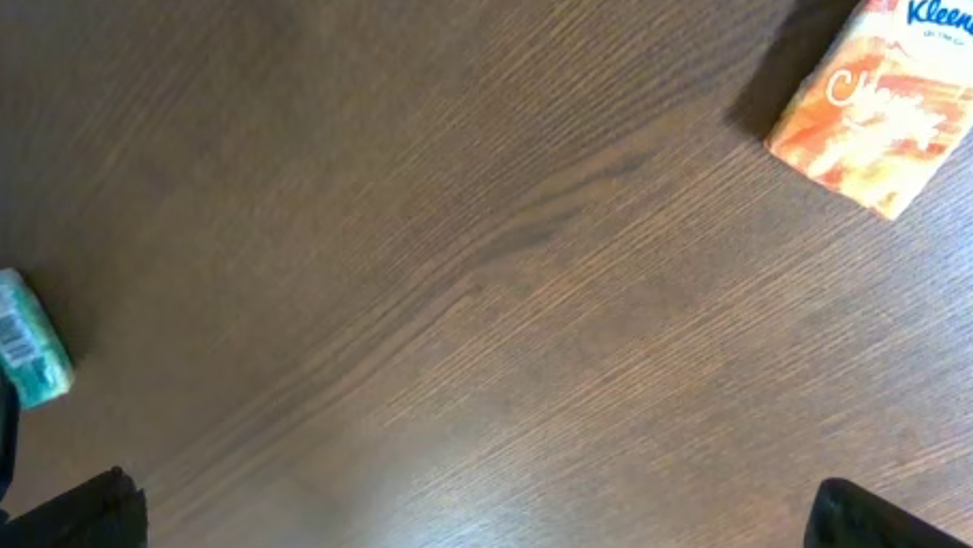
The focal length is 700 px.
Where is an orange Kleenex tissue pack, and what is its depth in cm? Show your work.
Pixel: (933, 46)
Opposite edges: (837, 42), (965, 132)
Apparent span = √((965 − 837)² + (132 − 42)²) = 156 px
Physical span ≈ 5.3 cm
Depth = focal length × physical span ÷ apparent span = 700 × 5.3 ÷ 156 = 23.8 cm
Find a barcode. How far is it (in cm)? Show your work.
Pixel: (16, 345)
Opposite edges: (0, 317), (23, 363)
Apparent span = √((23 − 0)² + (363 − 317)²) = 51 px
Physical span ≈ 3.0 cm
Depth = focal length × physical span ÷ apparent span = 700 × 3.0 ÷ 51 = 41.2 cm
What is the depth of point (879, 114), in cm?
24.3
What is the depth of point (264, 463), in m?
0.413
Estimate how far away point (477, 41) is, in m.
0.299
